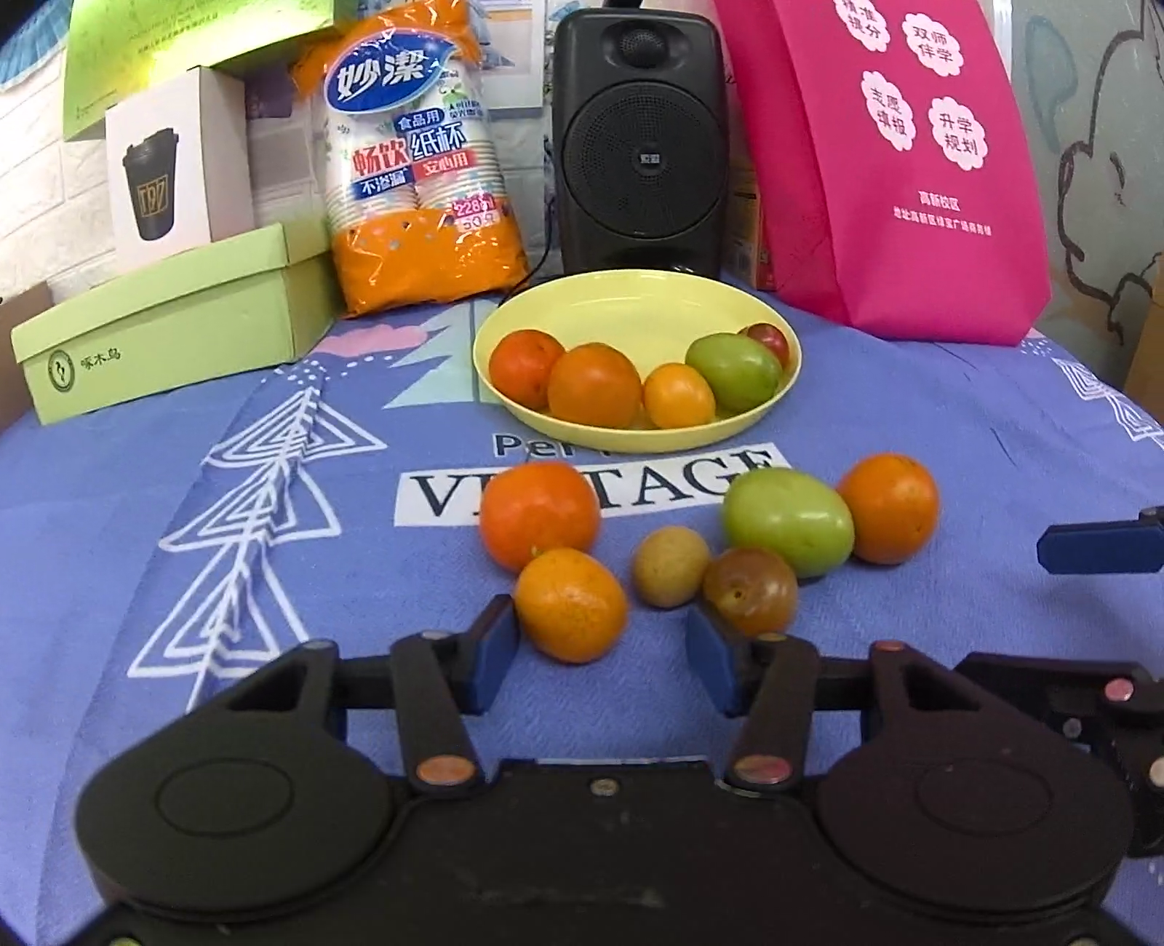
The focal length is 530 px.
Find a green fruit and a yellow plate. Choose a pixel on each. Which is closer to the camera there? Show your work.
Green fruit: pixel (741, 372), depth ≈ 24.9 cm
Yellow plate: pixel (648, 313), depth ≈ 35.9 cm
Compare the depths: 24.9 < 35.9
Answer: green fruit
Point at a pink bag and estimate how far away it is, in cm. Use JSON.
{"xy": [887, 136], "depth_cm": 31.2}
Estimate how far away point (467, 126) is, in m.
0.345
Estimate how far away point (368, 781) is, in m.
0.051
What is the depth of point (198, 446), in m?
0.242
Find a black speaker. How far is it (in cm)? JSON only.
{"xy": [640, 100], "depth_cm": 32.0}
